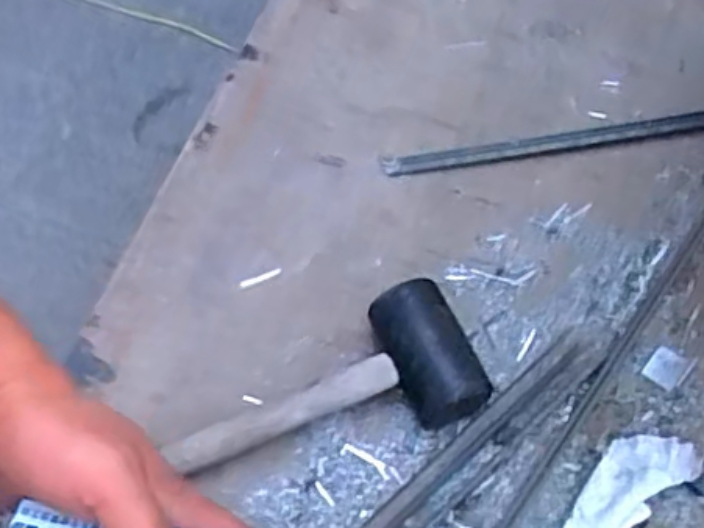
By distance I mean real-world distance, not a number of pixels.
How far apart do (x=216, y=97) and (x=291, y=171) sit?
97mm

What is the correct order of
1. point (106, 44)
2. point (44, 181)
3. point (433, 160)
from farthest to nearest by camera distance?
point (106, 44) → point (44, 181) → point (433, 160)

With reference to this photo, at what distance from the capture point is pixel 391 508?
0.626m

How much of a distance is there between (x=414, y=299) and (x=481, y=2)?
1.111 ft

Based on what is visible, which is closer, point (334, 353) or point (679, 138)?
point (334, 353)

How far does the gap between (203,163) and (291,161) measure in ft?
0.238

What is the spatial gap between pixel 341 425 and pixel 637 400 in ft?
0.735

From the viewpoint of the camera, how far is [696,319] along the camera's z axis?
0.696m

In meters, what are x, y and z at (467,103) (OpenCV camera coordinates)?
(0.100, -0.138, 0.766)

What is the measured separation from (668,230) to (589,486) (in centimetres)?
23.2

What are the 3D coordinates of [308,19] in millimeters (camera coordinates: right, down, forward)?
(-40, -222, 809)

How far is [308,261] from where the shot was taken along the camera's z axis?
2.300 feet

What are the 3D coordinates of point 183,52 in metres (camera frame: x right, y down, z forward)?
(-0.319, -0.400, 1.689)

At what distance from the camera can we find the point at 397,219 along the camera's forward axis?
727mm

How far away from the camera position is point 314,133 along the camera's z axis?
761 millimetres

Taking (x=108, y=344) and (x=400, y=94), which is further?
(x=400, y=94)

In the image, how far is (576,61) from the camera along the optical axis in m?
0.804

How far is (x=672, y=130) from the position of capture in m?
0.767

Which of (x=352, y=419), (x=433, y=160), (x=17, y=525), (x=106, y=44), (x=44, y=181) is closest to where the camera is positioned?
(x=17, y=525)

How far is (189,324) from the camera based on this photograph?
676 mm

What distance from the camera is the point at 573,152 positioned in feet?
2.486

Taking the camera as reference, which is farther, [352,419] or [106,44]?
[106,44]

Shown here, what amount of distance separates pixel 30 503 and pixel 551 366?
1.306 ft
